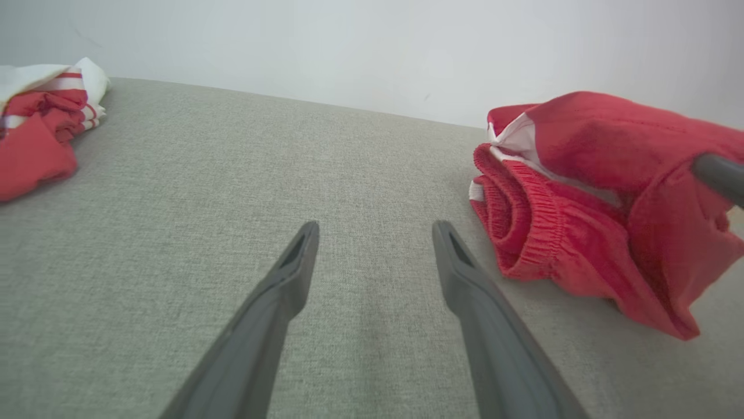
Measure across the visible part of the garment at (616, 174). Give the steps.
True size ≈ 11.7 cm
Opposite edges: (584, 295), (635, 103)
Apparent size = sqrt((635 - 584)^2 + (295 - 103)^2) = 199 px
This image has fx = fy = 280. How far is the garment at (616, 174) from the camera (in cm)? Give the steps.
Distance from the camera = focal length * true size / apparent size = 280 * 11.7 / 199 = 16.5 cm
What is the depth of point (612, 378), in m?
0.17
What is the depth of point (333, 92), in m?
0.55
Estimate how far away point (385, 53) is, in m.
0.52
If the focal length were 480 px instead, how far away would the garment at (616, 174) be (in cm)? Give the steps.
Distance from the camera = focal length * true size / apparent size = 480 * 11.7 / 199 = 28.2 cm
